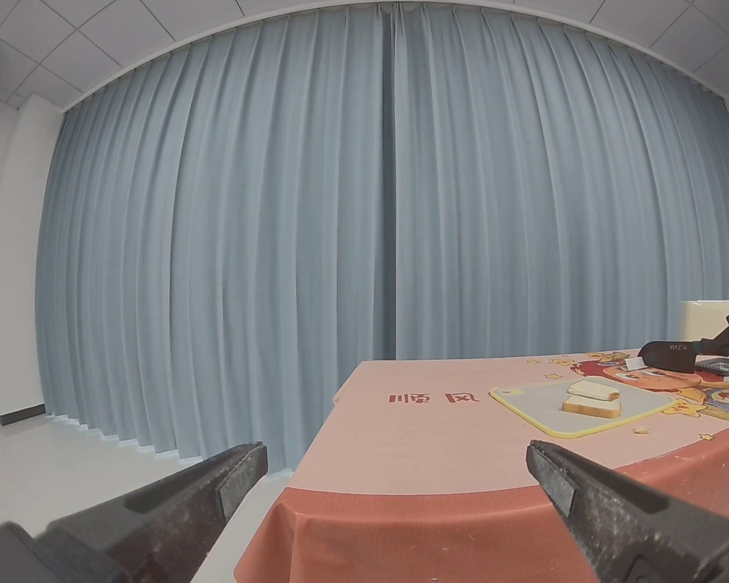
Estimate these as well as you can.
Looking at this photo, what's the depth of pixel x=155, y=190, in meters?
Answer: 1.45 meters
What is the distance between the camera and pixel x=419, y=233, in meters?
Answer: 1.26 meters
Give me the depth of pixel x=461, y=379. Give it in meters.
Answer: 0.53 meters
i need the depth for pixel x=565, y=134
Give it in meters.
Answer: 1.19 meters
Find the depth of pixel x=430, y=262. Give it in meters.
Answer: 1.25 meters
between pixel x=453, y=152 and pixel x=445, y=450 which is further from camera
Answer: pixel x=453, y=152
